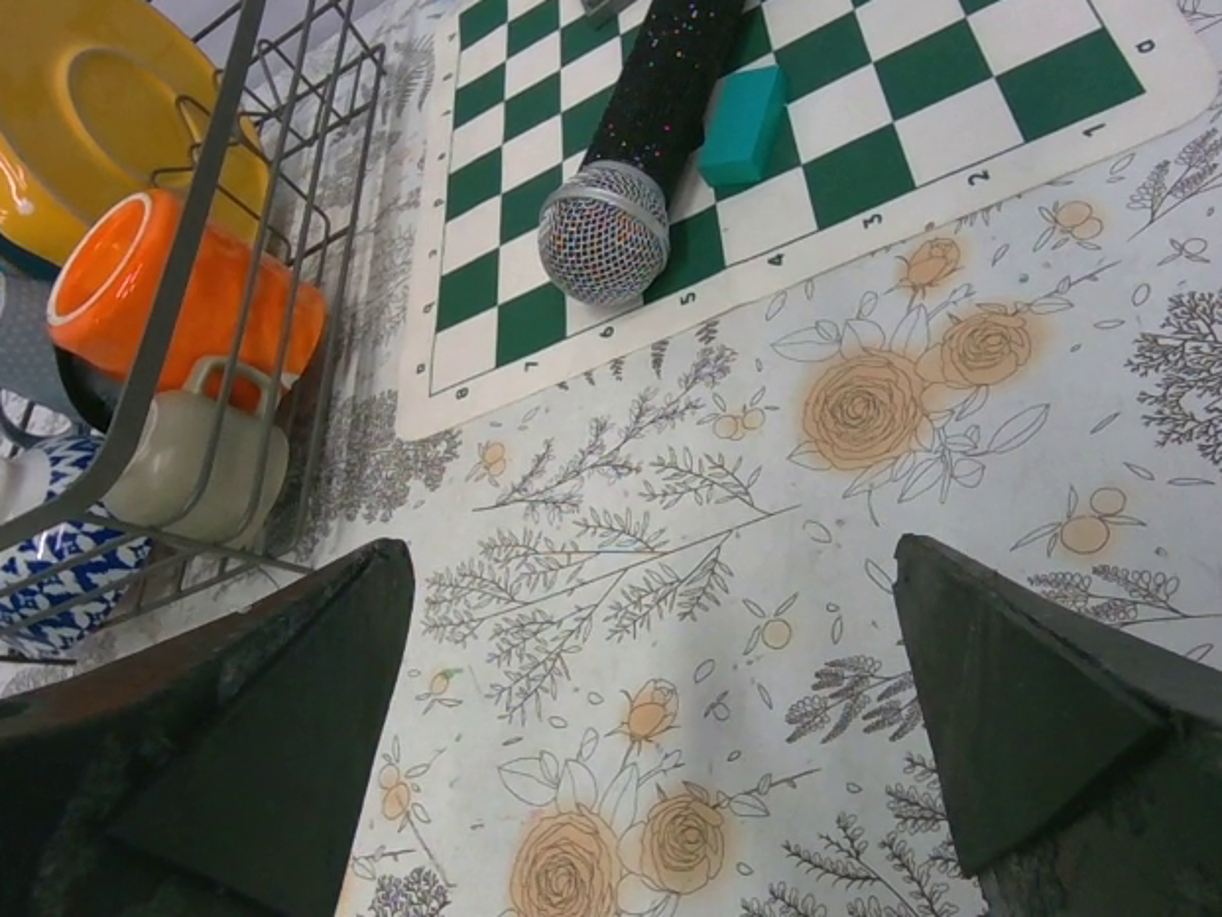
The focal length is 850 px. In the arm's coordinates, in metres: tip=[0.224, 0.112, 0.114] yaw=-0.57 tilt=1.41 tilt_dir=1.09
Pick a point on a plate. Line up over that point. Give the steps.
Plate: at (60, 81)
Going straight down, the gripper lands at: (858, 696)
Offset right in the picture ≈ -0.319 m
Offset up in the picture ≈ 0.307 m
Picture right, in the arm's axes = (cos(yaw), sin(yaw)) = (cos(-0.57), sin(-0.57)) = (0.842, -0.540)
Picture up, in the arm's axes = (-sin(yaw), cos(yaw)) = (0.540, 0.842)
Move = offset right × picture right + offset up × picture up = -0.319 × (0.842, -0.540) + 0.307 × (0.540, 0.842) = (-0.103, 0.431) m
Target = tip + move = (0.224, 0.112) + (-0.103, 0.431) = (0.121, 0.543) m
Distance to move = √((-0.103)² + 0.431²) = 0.443 m
Lined up before moving (within 0.02 m)? 0.443 ≥ 0.02, so no
